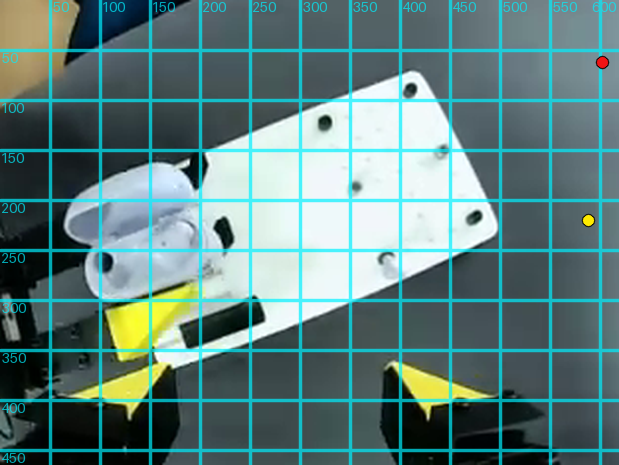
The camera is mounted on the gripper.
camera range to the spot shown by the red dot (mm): 349
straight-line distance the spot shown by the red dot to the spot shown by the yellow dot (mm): 188
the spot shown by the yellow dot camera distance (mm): 323
